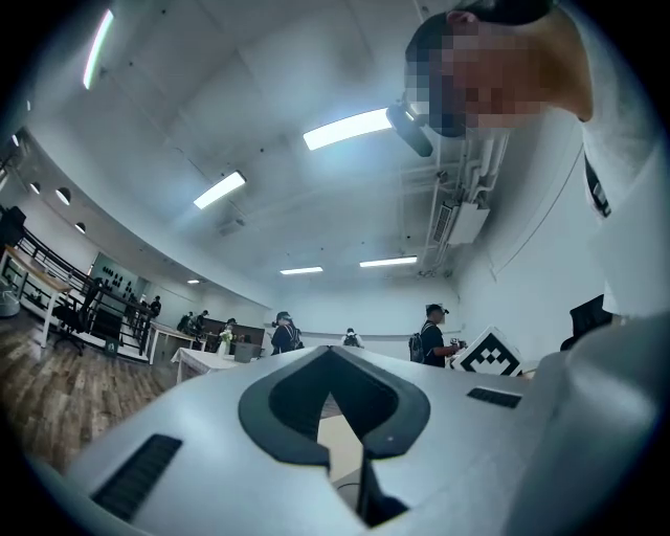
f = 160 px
the point at (230,216)/the point at (303,155) farther from lens: point at (230,216)
the point at (292,251) camera range (metres): 4.1
camera range to the point at (394,140) (metres): 1.8
the point at (247,257) camera range (metres): 4.5
camera range to the point at (310,166) (metres): 2.3
sensor-to-point at (235,229) distance (metres): 3.5
